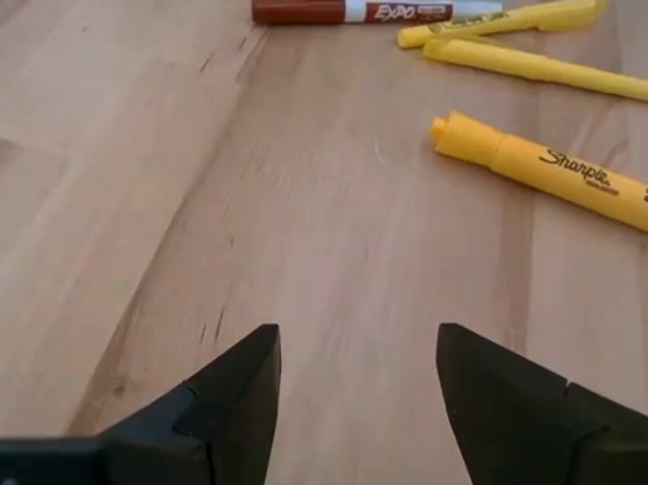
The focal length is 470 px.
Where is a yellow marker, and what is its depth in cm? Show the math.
Location: (638, 204)
Edges: (565, 198), (580, 160)
Size in the image = sqrt((580 - 565)^2 + (198 - 160)^2) = 41 px
True size: about 1.7 cm
Distance from the camera = focal length * true size / size in the image = 470 * 1.7 / 41 = 19.5 cm
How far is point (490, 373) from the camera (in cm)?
8.0
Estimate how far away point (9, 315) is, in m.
0.154
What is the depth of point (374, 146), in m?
0.210
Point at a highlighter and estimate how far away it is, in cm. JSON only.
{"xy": [479, 53], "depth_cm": 23.6}
